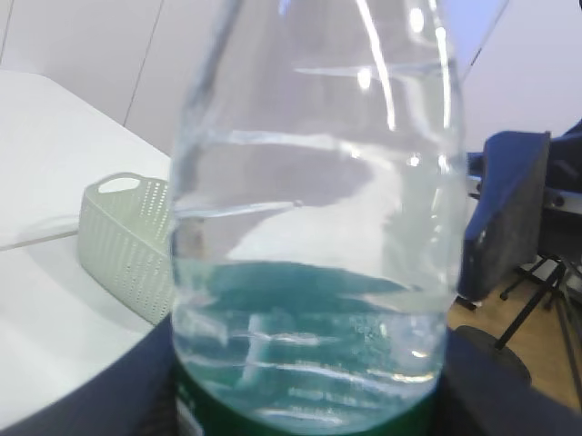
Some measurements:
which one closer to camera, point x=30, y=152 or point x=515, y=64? point x=30, y=152
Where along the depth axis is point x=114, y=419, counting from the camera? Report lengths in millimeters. roughly 64 millimetres
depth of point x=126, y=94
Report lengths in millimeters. roughly 1368 millimetres
